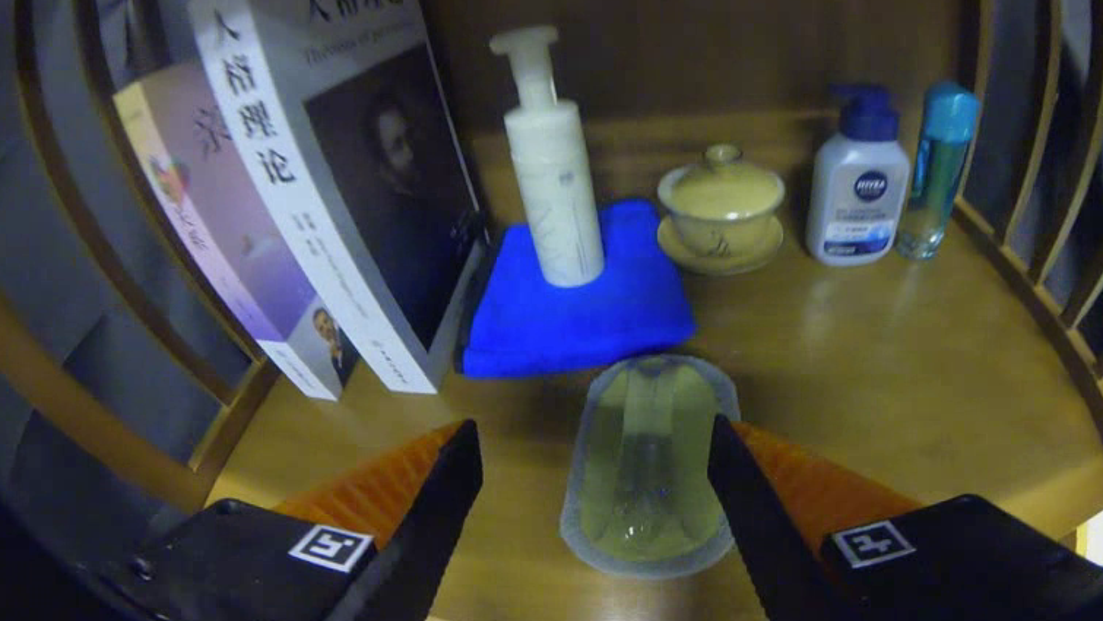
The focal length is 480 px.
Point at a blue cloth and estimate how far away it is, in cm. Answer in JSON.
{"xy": [548, 329], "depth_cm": 26.3}
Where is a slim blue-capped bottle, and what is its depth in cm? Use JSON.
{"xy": [950, 110], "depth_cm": 21.6}
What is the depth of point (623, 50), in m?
0.305
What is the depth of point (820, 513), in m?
0.080
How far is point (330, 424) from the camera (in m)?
0.237
